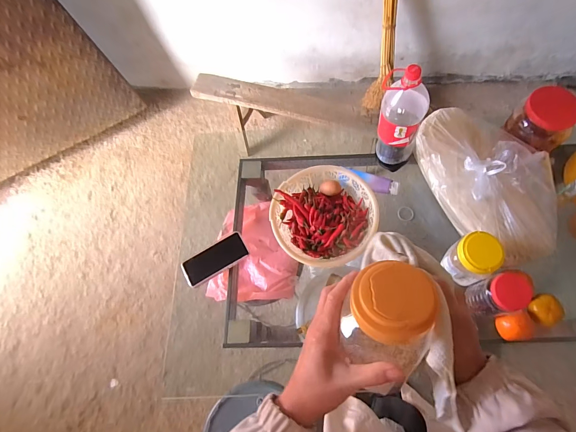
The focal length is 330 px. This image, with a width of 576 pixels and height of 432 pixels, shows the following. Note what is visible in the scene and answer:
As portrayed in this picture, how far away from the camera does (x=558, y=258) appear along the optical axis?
1181 mm

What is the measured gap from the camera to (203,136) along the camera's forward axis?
1767 millimetres

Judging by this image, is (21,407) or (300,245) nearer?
(300,245)

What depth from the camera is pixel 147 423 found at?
50.71 inches

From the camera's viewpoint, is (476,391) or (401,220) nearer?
(476,391)

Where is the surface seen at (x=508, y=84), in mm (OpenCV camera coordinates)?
(1188, -707, 1643)

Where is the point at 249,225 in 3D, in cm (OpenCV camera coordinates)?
(-11.8, 2.9, 108.3)

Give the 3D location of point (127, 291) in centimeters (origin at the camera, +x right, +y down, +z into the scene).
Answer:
(-67.4, 32.2, 149.5)

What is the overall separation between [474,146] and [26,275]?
1827mm

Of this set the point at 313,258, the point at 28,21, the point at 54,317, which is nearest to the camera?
the point at 313,258

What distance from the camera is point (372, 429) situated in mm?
415

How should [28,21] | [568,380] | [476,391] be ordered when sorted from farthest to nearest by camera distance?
[28,21] → [568,380] → [476,391]

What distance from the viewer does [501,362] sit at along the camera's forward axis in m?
1.18

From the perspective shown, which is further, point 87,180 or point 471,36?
point 87,180

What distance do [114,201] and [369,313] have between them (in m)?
1.64

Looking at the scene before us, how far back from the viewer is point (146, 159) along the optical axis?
1766mm

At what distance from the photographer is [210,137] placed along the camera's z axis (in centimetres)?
175.7

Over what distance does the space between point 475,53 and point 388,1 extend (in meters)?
0.59

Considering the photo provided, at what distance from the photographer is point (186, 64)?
177.7 cm

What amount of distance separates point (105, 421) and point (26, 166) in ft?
4.13

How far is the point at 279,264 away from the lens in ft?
3.32

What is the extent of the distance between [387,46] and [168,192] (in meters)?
1.20

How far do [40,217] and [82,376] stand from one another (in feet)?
2.58
